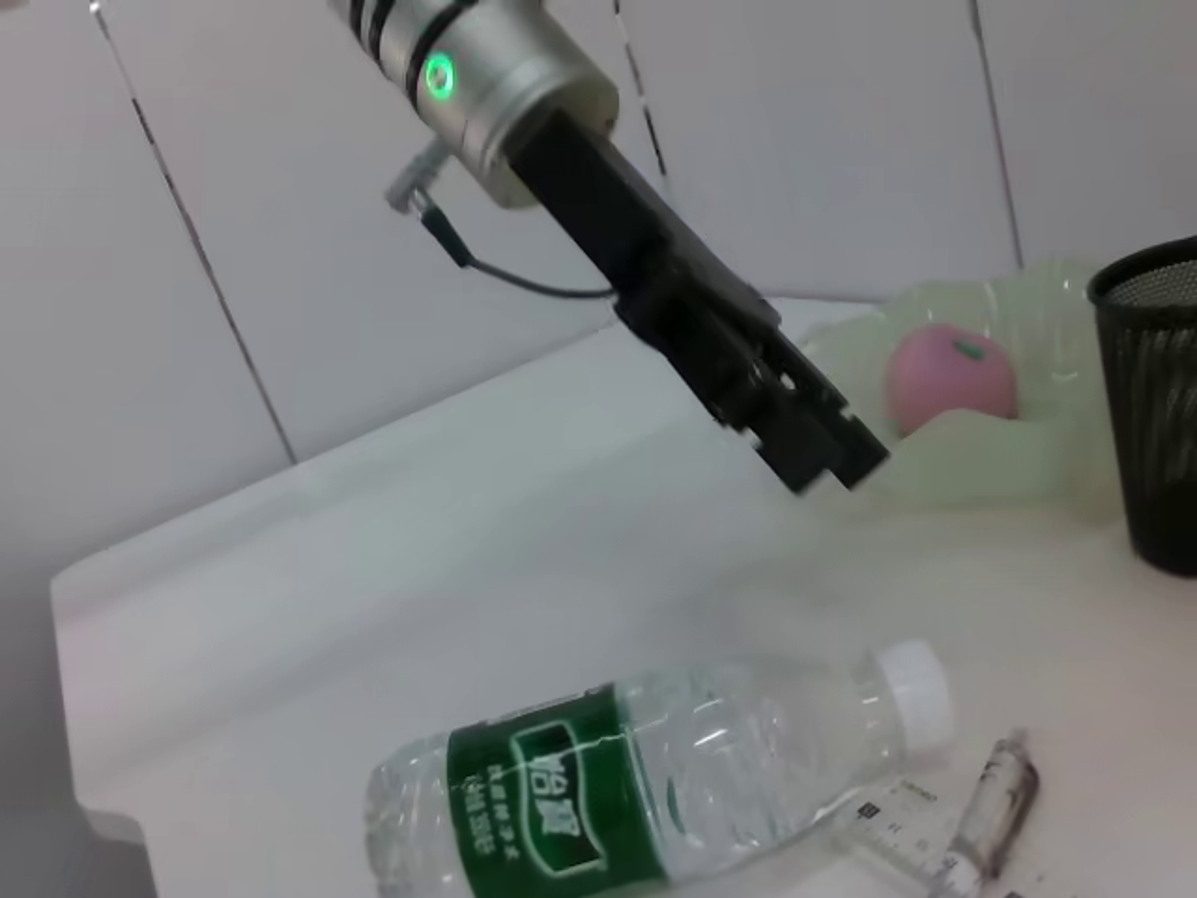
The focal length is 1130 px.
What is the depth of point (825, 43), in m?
0.783
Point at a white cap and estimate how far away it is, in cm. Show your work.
Location: (911, 668)
Edge pixels: (903, 644), (938, 751)
Size in pixels = sqrt((938 - 903)^2 + (751 - 644)^2) = 113 px
True size: about 3.2 cm
Distance from the camera = focal length * true size / size in pixels = 1130 * 3.2 / 113 = 32.0 cm
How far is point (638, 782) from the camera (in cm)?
32.6
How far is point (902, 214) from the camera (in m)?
0.789
